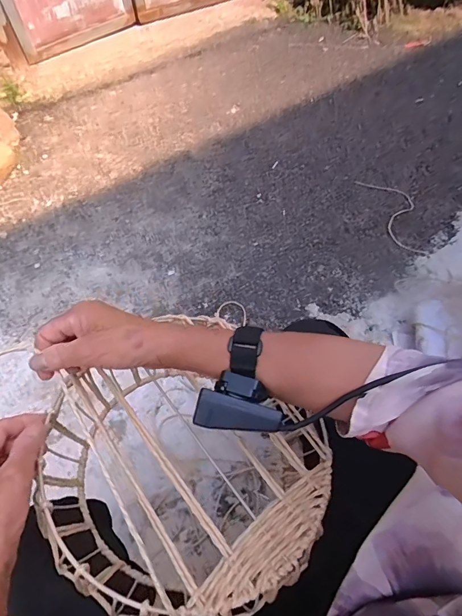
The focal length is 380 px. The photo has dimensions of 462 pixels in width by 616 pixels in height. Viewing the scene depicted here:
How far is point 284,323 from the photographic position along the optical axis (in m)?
1.090

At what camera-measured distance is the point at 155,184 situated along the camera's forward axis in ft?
4.670

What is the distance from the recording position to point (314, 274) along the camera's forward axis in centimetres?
117.5

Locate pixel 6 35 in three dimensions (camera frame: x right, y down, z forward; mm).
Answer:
(-1004, -1221, 1710)

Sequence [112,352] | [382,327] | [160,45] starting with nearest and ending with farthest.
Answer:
[112,352]
[382,327]
[160,45]

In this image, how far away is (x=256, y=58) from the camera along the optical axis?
1.882m

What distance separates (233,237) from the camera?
125.8 centimetres

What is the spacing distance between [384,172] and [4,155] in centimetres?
144.3

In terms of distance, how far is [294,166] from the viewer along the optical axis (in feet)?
4.785

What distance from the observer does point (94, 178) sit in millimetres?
1447

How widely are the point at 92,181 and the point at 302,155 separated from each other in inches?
31.95

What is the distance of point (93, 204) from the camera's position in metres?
1.370

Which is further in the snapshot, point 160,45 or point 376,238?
point 160,45

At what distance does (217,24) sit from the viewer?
2.079 metres

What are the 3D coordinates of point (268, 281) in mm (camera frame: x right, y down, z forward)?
(115, -80, 1158)

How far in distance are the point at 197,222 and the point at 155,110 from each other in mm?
727

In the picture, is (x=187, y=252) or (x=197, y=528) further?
(x=187, y=252)

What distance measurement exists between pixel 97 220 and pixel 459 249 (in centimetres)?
122.8

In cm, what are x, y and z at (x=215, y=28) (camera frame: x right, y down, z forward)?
(-8.2, -151.5, 207.6)

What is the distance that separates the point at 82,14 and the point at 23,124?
2.331 feet

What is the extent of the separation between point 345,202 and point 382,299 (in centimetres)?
40.8

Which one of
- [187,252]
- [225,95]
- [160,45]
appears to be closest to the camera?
[187,252]

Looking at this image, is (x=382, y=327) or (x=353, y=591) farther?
(x=382, y=327)
